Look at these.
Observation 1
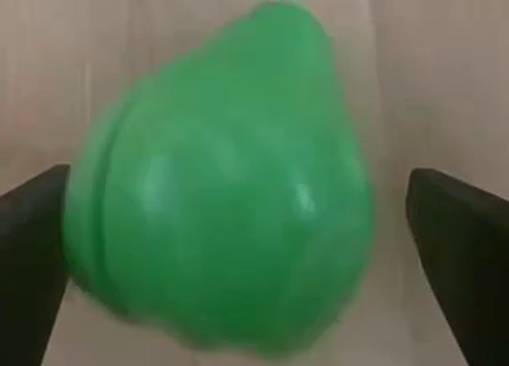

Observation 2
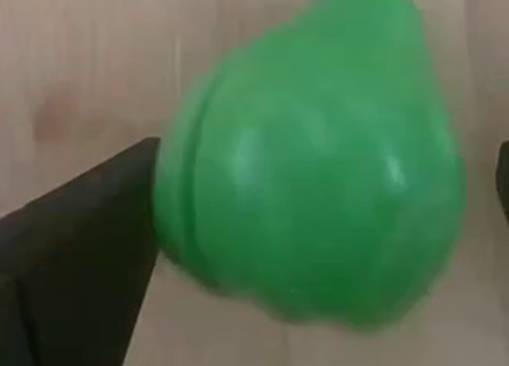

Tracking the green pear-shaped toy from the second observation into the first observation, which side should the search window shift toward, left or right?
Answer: Left
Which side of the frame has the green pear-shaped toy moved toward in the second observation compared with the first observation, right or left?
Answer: Right
